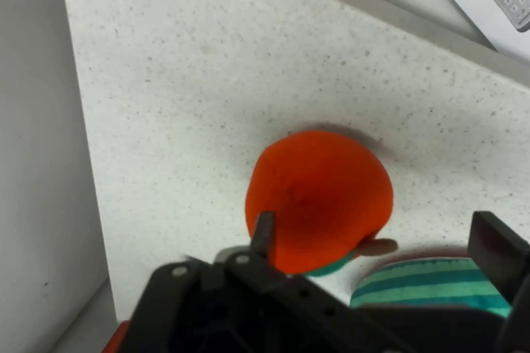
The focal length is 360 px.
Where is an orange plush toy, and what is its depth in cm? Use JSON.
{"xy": [321, 179], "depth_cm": 18.1}
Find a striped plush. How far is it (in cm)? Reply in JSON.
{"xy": [445, 281], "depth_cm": 22.4}
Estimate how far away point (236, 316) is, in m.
0.116
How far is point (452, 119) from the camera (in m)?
0.185
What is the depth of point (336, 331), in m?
0.078
